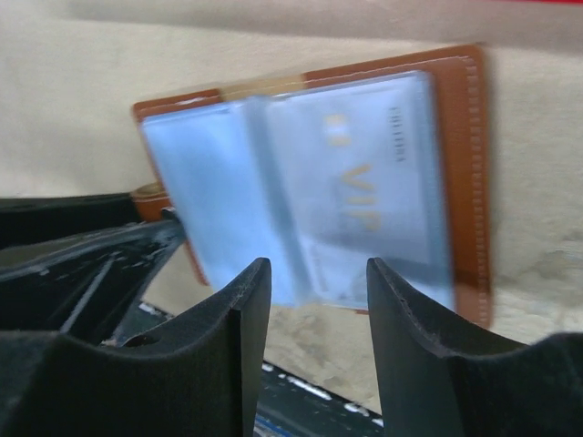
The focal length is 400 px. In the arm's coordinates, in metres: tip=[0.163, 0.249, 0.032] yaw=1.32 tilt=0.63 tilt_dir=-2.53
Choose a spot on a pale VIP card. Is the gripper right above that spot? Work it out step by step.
Pale VIP card: at (351, 131)
Where the gripper would land: (335, 247)
Gap right in the image ≈ 0.006 m
Gap up in the image ≈ 0.048 m
Image right, in the arm's axes = (cos(yaw), sin(yaw)) = (cos(1.32), sin(1.32)) = (0.248, 0.969)
Image up, in the arm's axes = (-sin(yaw), cos(yaw)) = (-0.969, 0.248)
Move = gap right * image right + gap up * image up = 0.006 * (0.248, 0.969) + 0.048 * (-0.969, 0.248) = (-0.045, 0.018) m
Goal = tip + move = (0.163, 0.249) + (-0.045, 0.018) = (0.118, 0.267) m
Distance to move = sqrt((-0.045)^2 + 0.018^2) = 0.048 m
Lined up (within 0.02 m)? 0.048 >= 0.02, so no
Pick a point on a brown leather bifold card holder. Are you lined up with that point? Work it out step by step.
Brown leather bifold card holder: at (450, 66)
Where the gripper would land: (335, 247)
Gap right in the image ≈ 0.035 m
Gap up in the image ≈ 0.070 m
Image right, in the arm's axes = (cos(yaw), sin(yaw)) = (cos(1.32), sin(1.32)) = (0.248, 0.969)
Image up, in the arm's axes = (-sin(yaw), cos(yaw)) = (-0.969, 0.248)
Move = gap right * image right + gap up * image up = 0.035 * (0.248, 0.969) + 0.070 * (-0.969, 0.248) = (-0.059, 0.051) m
Goal = tip + move = (0.163, 0.249) + (-0.059, 0.051) = (0.104, 0.300) m
Distance to move = sqrt((-0.059)^2 + 0.051^2) = 0.078 m
Lined up (within 0.02 m)? 0.078 >= 0.02, so no
